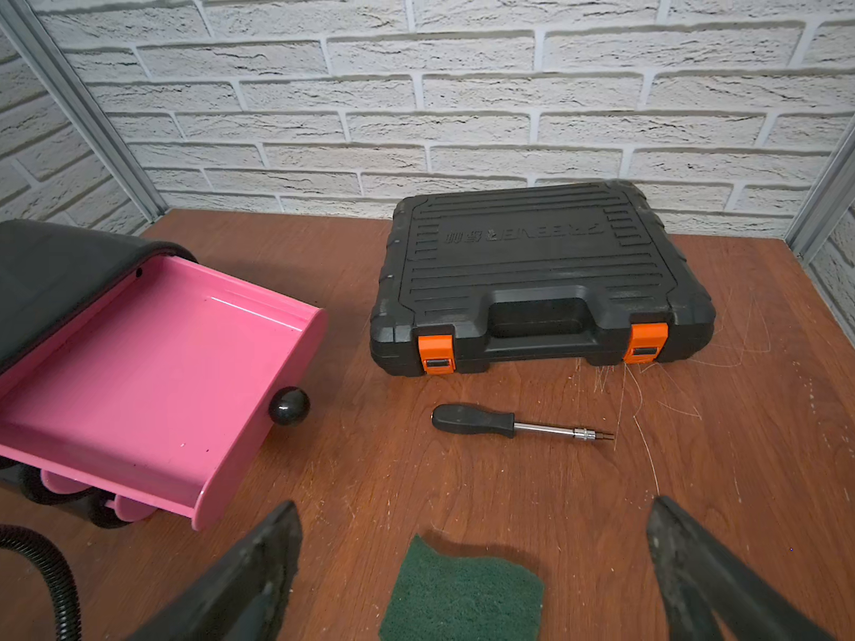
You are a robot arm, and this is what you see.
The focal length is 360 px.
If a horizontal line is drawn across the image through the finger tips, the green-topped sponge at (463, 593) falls below it.
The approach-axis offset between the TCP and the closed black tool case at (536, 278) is 32.3 cm.
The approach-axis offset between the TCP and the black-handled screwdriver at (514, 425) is 21.9 cm.
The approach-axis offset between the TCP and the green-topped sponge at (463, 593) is 9.3 cm.
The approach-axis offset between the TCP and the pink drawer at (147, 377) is 17.6 cm.
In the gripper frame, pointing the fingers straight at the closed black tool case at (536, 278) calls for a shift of 6.7 cm to the right and 6.1 cm down.
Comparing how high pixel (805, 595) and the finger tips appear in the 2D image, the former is lower.
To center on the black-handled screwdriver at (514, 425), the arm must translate right.
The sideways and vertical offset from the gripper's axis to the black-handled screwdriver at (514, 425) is 3.7 cm to the right and 17.1 cm down.
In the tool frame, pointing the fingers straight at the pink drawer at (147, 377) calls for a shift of 26.9 cm to the left and 8.6 cm down.
